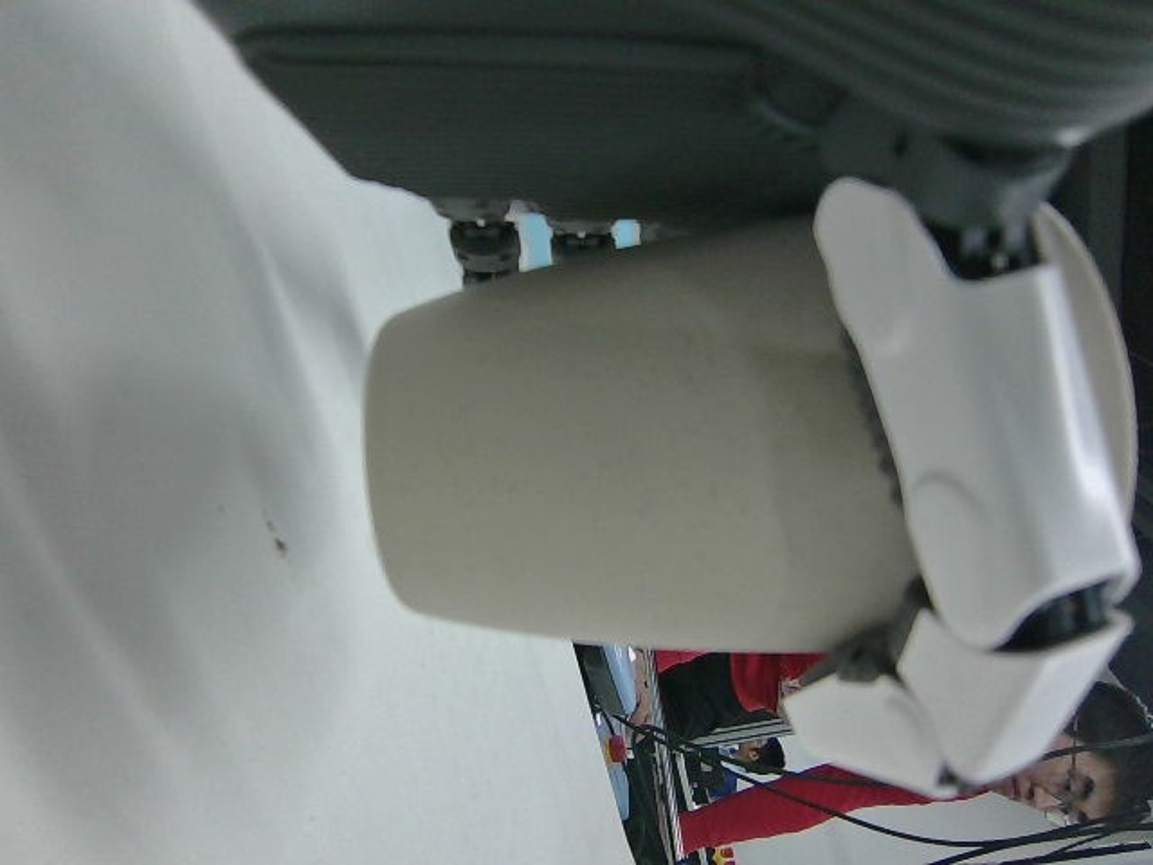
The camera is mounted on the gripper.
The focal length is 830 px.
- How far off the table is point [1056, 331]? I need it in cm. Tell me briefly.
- It's 13.5 centimetres up.
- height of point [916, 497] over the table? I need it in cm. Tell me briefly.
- Its height is 12.3 centimetres.
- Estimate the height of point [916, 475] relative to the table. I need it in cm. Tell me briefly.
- Its height is 12.3 centimetres.
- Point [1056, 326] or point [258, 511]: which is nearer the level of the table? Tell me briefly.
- It's point [258, 511].
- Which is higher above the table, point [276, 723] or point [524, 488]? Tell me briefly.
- Point [524, 488] is higher.
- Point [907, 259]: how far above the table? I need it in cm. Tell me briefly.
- It's 12.5 centimetres up.
